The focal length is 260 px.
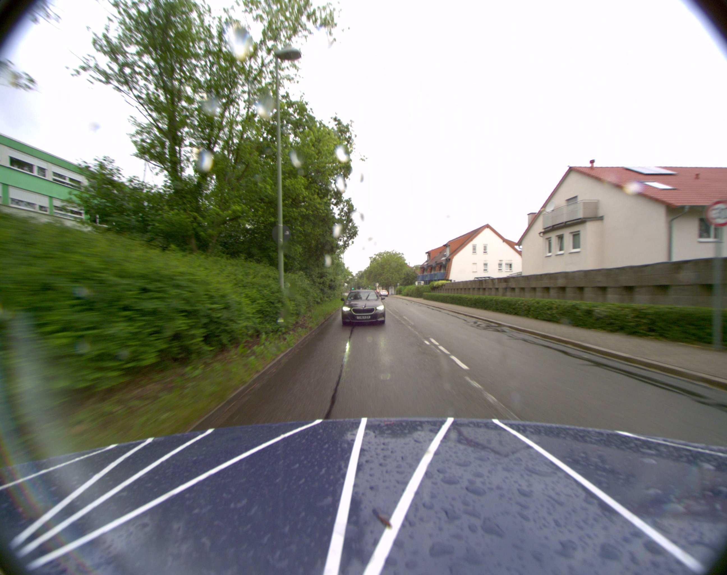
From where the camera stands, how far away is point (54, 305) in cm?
277

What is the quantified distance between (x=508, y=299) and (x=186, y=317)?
14.4 meters

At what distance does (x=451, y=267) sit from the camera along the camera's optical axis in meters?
39.0

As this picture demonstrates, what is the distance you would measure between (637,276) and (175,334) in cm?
1207

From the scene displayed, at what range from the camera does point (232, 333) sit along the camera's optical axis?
17.3 ft

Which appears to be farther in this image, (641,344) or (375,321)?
(375,321)

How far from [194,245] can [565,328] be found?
1497 centimetres

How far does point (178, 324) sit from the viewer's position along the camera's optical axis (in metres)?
4.04

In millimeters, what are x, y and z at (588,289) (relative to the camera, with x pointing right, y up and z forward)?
(8564, 48, 9803)

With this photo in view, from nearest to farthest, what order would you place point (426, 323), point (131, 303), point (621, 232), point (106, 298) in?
point (106, 298), point (131, 303), point (426, 323), point (621, 232)

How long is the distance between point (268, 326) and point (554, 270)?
66.1 feet

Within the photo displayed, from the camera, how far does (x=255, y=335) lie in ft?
23.2

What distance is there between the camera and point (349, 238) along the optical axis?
66.1 ft

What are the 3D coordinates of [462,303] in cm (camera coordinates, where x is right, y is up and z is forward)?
(775, -103, 2021)

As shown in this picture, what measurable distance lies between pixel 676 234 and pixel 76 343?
71.8 feet

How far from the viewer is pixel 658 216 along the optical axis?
13.3 metres

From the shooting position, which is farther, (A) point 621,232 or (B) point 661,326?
(A) point 621,232

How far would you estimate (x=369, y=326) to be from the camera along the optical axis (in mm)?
11215

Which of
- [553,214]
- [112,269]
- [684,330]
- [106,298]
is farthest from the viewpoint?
[553,214]

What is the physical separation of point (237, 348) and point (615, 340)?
10.2 metres

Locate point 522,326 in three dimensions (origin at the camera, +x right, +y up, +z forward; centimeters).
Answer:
(621, -143, 1008)

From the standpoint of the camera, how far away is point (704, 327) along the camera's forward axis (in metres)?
5.93

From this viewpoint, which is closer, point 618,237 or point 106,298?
point 106,298
